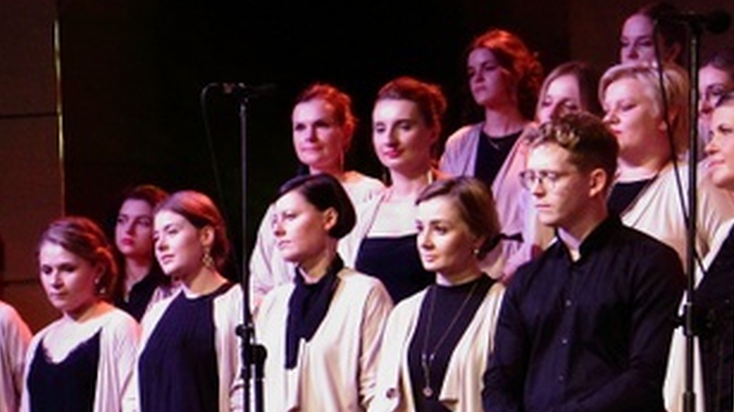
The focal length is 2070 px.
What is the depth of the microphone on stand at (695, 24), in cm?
418.0
